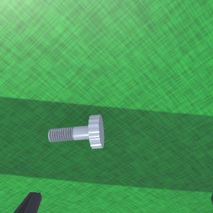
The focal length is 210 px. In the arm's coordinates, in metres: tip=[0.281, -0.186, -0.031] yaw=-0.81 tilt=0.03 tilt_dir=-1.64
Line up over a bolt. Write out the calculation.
Bolt: pixel (81, 132)
Going straight down, the gripper lands at: (123, 117)
Offset right in the picture ≈ -0.030 m
Offset up in the picture ≈ -0.001 m
Picture right, in the arm's axes = (cos(yaw), sin(yaw)) = (cos(-0.81), sin(-0.81)) = (0.689, -0.724)
Picture up, in the arm's axes = (-sin(yaw), cos(yaw)) = (0.724, 0.689)
Move = offset right * picture right + offset up * picture up = -0.030 * (0.689, -0.724) + (-0.001) * (0.724, 0.689) = (-0.021, 0.021) m
Target = tip + move = (0.281, -0.186) + (-0.021, 0.021) = (0.260, -0.165) m
Distance to move = sqrt((-0.021)^2 + 0.021^2) = 0.030 m
Lined up before the move (within 0.02 m)? 0.030 >= 0.02, so no
